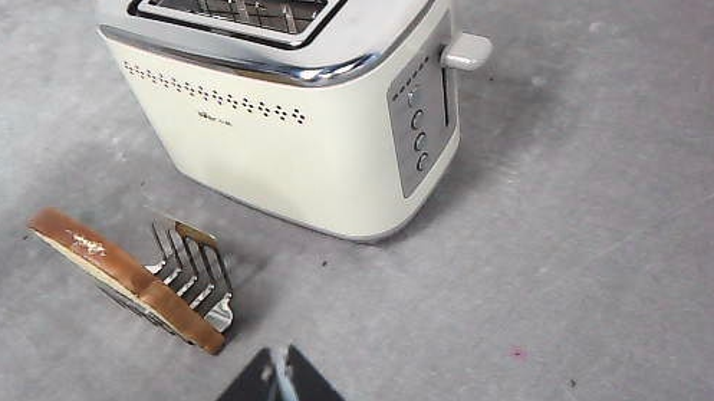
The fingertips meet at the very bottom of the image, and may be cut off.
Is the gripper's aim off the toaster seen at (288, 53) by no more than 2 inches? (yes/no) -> yes
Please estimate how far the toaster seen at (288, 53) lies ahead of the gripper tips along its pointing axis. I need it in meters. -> 0.296 meters
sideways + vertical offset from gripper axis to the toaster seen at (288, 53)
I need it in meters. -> right 0.005 meters, up 0.036 meters
